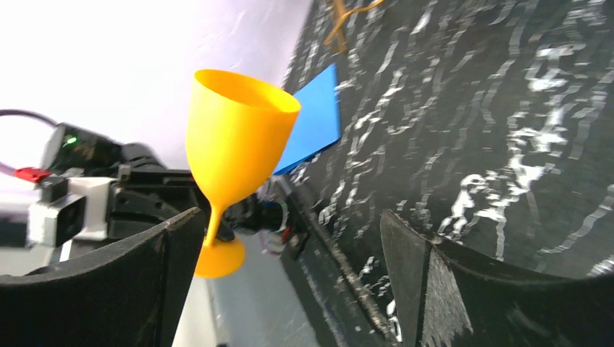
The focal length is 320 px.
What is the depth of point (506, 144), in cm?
30.4
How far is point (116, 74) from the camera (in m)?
0.68
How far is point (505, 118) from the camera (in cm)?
30.8
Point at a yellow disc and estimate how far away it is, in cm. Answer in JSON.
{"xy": [222, 256], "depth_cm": 30.0}
